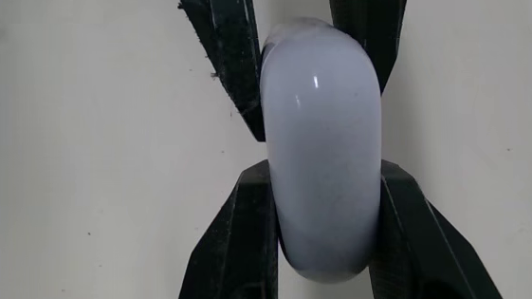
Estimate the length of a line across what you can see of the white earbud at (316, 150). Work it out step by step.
Actual span ≈ 2.0 cm
Endpoints: (267, 150), (379, 150)
Span in pixels = 379 − 267 = 112 px
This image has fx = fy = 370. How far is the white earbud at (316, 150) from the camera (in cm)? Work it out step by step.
Distance = focal length × actual span / span in pixels = 370 × 2.0 / 112 = 6.6 cm
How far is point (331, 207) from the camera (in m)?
0.065
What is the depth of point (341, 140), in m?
0.063
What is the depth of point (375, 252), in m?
0.074
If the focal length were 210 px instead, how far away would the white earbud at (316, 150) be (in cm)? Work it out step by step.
Distance = focal length × actual span / span in pixels = 210 × 2.0 / 112 = 3.8 cm
